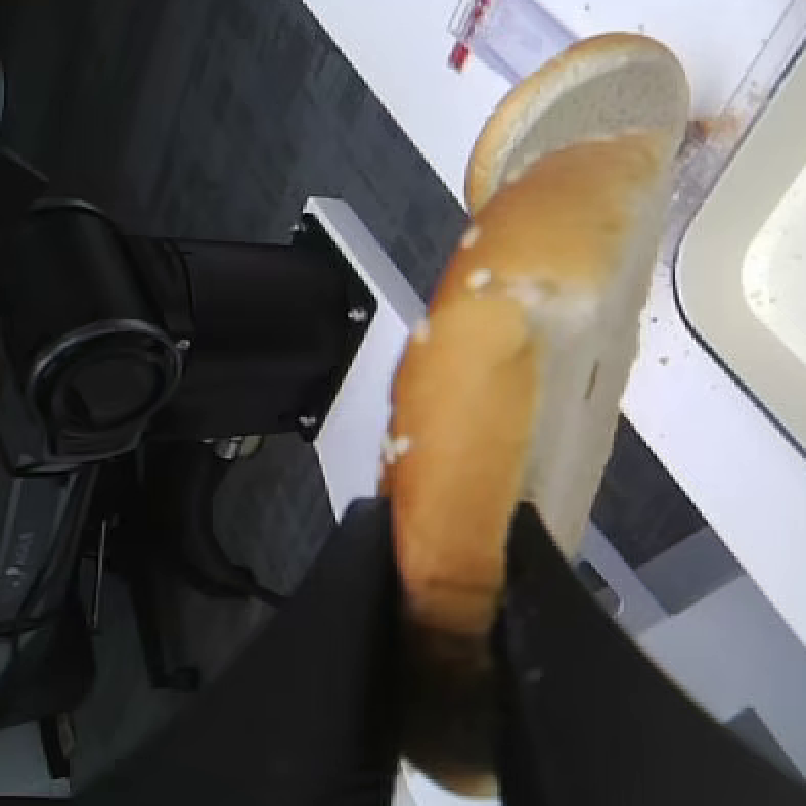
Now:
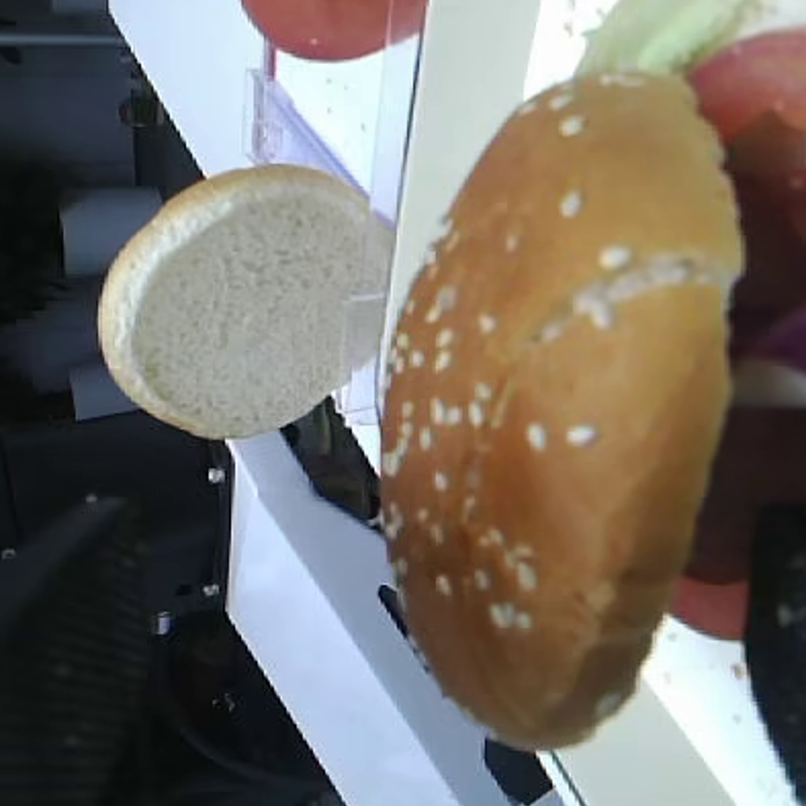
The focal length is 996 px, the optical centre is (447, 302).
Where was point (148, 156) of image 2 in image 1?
[1, 21]
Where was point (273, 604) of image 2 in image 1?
[373, 439]
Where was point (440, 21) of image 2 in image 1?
out of view
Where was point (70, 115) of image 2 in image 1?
out of view
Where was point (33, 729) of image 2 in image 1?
on the gripper
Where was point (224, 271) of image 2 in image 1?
[585, 114]
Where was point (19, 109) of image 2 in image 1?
out of view
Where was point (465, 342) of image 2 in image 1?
out of view
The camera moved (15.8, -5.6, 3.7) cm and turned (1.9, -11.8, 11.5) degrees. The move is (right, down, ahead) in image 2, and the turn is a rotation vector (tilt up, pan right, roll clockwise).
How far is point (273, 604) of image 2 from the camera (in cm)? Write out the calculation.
Same point in image 1: (373, 439)
Lens distortion: small
Without the rotation = (373, 439) rotated by (-1.9, 11.8, -11.5) degrees = (611, 466)
Parallax in x = 611 - 273 = 338 px
Pixels from centre = 611 - 447 = 164 px
Depth = (focal length * move right - pixels from centre * move ahead) / parallax = (996 * 15.8 - 164 * 3.7) / 338 = (15736.8 - 606.8) / 338 = 15130 / 338 = 44.8 cm
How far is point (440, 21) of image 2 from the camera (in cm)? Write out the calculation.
Same point in image 1: out of view, so can't triangulate
Depth ≈ 22.1 cm
